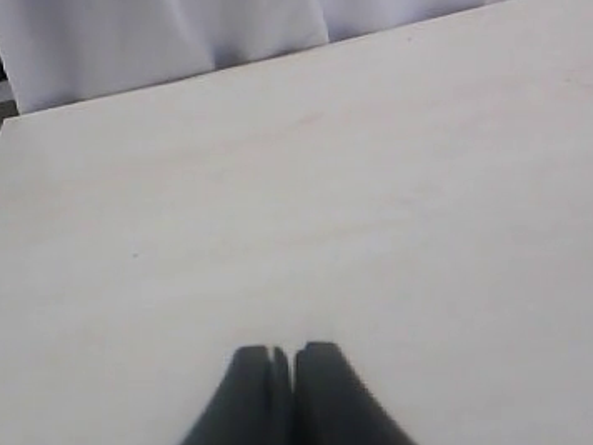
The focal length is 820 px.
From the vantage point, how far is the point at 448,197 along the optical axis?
46.1 cm

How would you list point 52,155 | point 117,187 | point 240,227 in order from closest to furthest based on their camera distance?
1. point 240,227
2. point 117,187
3. point 52,155

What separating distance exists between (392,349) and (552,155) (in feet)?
0.561

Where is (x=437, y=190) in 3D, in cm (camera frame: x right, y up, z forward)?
(8.0, 1.8, 46.7)

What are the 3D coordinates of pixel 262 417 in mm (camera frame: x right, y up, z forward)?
(-4, -22, 92)

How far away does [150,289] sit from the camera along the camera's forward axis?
44.7 centimetres

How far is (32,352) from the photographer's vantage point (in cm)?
42.3

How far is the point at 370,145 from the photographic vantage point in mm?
521

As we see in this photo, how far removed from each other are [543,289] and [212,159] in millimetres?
247

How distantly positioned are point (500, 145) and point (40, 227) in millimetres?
290

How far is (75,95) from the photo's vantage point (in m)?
0.663

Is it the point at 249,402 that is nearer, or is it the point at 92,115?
the point at 249,402

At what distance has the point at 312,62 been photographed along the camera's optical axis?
639 millimetres

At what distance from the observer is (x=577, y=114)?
503 mm

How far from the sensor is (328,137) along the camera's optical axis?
0.541 m

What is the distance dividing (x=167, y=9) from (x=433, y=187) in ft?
0.906

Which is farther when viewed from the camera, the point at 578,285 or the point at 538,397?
the point at 578,285

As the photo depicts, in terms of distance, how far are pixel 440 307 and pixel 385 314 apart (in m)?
0.026

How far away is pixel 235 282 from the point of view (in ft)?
1.436

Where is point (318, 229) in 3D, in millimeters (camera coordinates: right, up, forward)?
(13, -4, 461)

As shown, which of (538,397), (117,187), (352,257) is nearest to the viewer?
(538,397)

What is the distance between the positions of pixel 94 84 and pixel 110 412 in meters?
0.352
